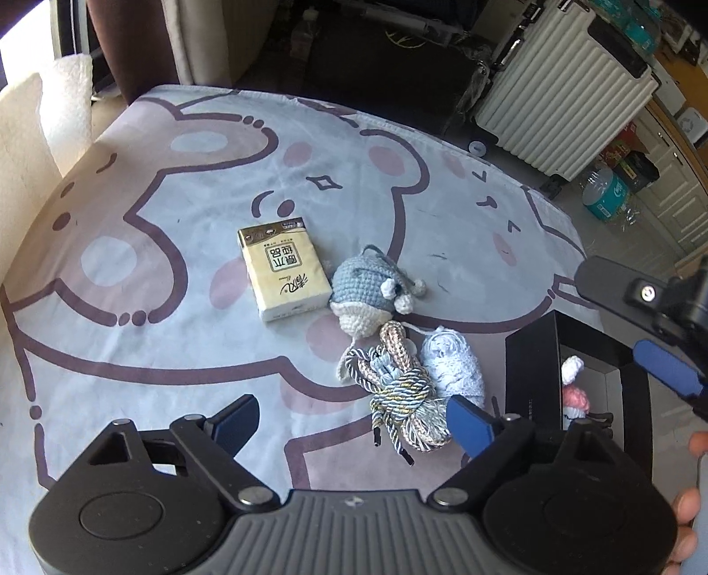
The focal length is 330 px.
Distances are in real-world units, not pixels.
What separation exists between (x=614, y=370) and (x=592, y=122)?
0.658 metres

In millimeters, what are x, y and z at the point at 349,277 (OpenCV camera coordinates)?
(-3, -33, 231)

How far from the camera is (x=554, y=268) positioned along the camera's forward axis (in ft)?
1.256

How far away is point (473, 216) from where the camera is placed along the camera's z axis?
0.365 metres

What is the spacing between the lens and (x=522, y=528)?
4.7 cm

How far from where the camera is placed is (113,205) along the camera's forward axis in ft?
0.799

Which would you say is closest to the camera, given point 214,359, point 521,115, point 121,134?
point 214,359

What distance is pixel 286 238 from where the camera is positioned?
0.803 ft

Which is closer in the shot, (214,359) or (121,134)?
(214,359)

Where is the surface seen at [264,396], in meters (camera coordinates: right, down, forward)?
(-0.062, 0.051, 0.222)

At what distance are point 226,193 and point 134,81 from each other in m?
0.286

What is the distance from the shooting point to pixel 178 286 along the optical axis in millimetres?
233

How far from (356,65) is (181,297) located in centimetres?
60.6

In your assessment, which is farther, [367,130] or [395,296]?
[367,130]

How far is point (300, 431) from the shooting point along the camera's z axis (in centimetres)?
22.0

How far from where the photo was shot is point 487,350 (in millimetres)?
293

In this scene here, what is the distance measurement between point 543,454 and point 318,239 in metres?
0.249

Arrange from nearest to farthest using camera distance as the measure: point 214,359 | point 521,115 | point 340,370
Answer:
point 214,359 < point 340,370 < point 521,115

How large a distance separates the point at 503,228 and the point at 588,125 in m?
0.578

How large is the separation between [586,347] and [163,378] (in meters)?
0.397

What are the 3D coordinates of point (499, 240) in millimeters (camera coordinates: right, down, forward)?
(178, -101, 364)

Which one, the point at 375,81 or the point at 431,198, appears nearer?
the point at 431,198

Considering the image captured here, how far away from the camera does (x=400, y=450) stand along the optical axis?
8.31 inches
